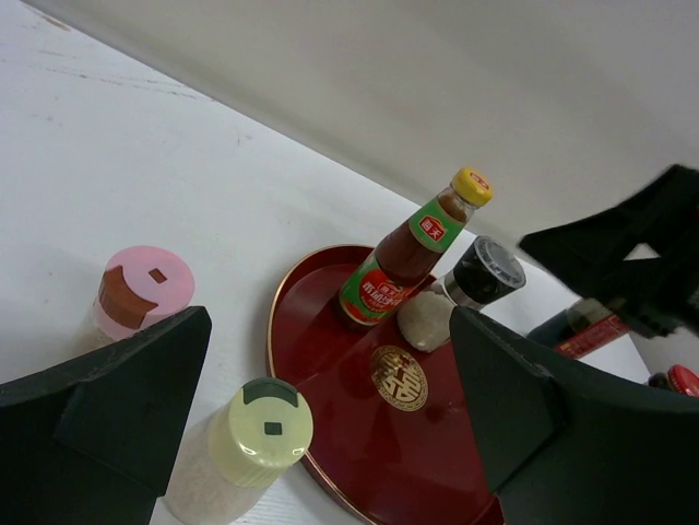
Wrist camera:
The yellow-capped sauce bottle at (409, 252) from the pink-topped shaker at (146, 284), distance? Approximately 21.0 cm.
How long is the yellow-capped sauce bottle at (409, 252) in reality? Approximately 18.5 cm.
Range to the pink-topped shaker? Approximately 22.5 cm.
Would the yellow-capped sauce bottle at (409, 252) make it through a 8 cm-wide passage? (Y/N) Y.
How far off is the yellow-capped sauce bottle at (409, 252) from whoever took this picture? Approximately 35.9 cm.
